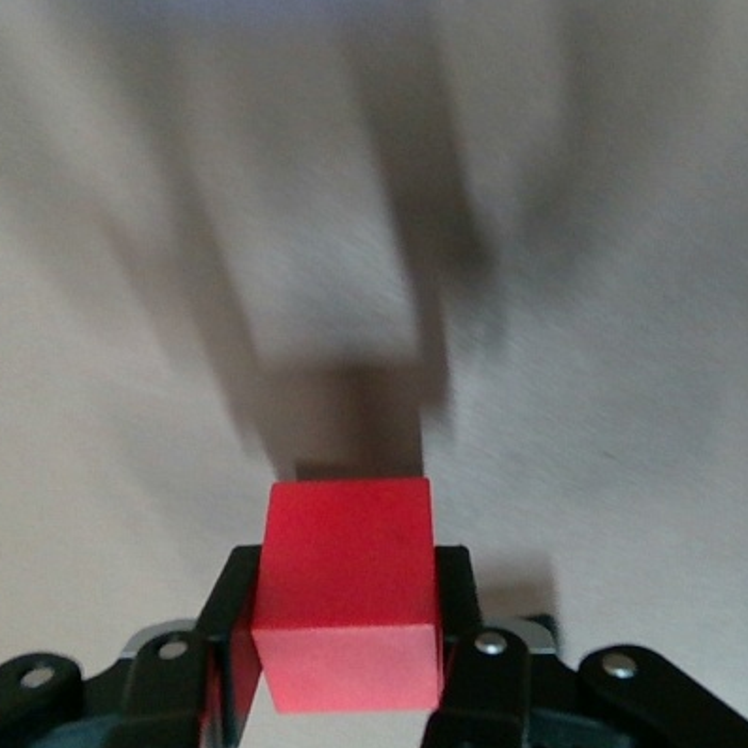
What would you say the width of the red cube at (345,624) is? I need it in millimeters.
35 mm.
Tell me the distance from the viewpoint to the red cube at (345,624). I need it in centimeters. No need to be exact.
14 cm.
